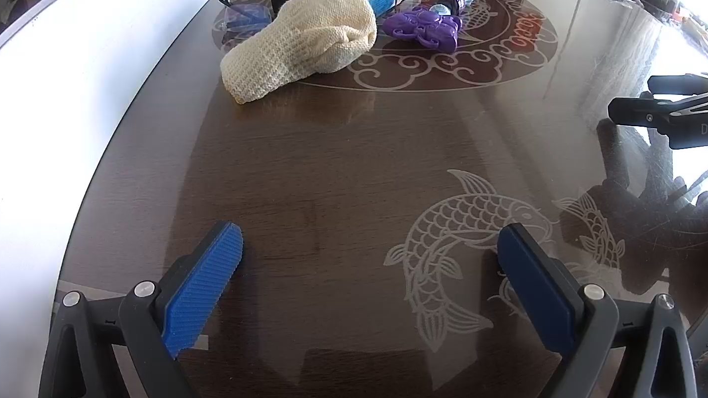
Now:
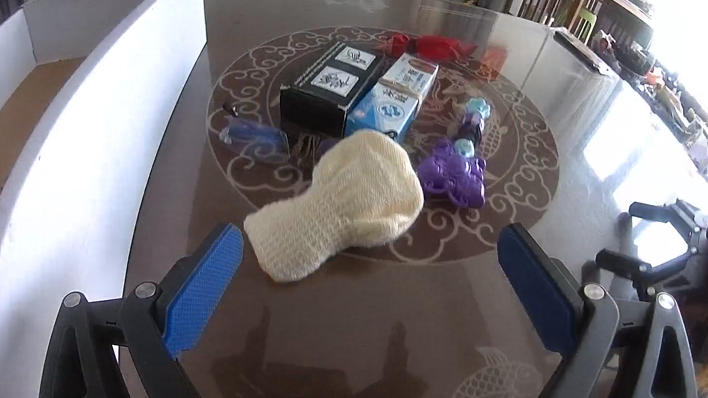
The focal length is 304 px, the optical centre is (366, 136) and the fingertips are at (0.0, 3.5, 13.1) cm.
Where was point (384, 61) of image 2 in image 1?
out of view
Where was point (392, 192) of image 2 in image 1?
[340, 7]
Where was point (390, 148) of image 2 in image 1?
out of view
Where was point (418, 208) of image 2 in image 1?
[371, 25]
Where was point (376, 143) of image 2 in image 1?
out of view
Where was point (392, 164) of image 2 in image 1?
out of view
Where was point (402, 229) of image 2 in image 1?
[357, 45]
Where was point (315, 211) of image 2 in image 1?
[273, 30]
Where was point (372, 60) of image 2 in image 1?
out of view
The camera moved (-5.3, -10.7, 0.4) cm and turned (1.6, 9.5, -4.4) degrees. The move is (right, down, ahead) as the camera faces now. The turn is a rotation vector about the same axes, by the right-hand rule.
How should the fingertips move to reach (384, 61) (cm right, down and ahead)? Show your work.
Same point in image 1: out of view, so can't triangulate
Depth by eye ≈ 30.0 cm
Right of the camera ≈ 1.7 cm
Down from the camera ≈ -7.6 cm
From the fingertips = (right, down, depth) - fingertips = (1.7, -7.6, 30.0) - (0.0, 3.5, 13.1) = (1.7, -11.1, 16.9) cm
Between the fingers? no
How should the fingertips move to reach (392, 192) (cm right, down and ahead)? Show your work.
Same point in image 1: (340, 7)
Lens distortion: small
With the camera's turn undone = (340, 7) rotated by (-1.6, -9.5, 4.4) degrees = (299, 10)
Disparity in y = 10 - 192 = -182 px
Pixels from centre = 10 - 136 = -126 px
Depth = (focal length · move down - pixels from centre · move ahead) / disparity = (304 · (-10.7) - (-126) · 0.4) / (-182) = (-3252.8 - (-50.4)) / (-182) = -3202.4 / (-182) = 17.6 cm
Right of the camera = (x - centre x) · depth / focal length = (392 - 366) · 17.6 / 304 = 1.5 cm
Down from the camera = (y - centre y) · depth / focal length = (192 - 136) · 17.6 / 304 = 3.2 cm
From the fingertips = (right, down, depth) - fingertips = (1.5, 3.2, 17.6) - (0.0, 3.5, 13.1) = (1.5, -0.3, 4.5) cm
Between the fingers? no
